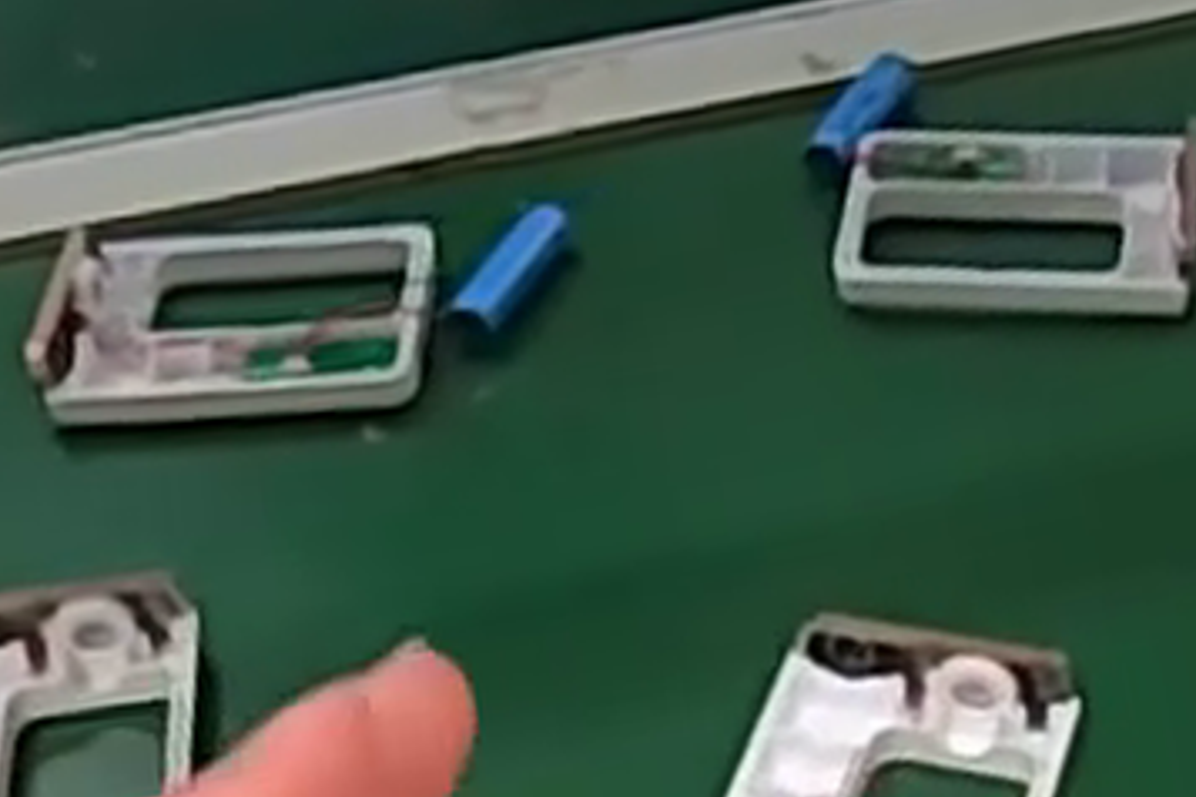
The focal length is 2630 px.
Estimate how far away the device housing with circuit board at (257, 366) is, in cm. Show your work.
Edges: (30, 327), (433, 317)
Actual size ≈ 10.8 cm
Size in the image = √((433 − 30)² + (327 − 317)²) = 403 px
Depth = focal length × actual size ÷ size in the image = 2630 × 10.8 ÷ 403 = 70.5 cm
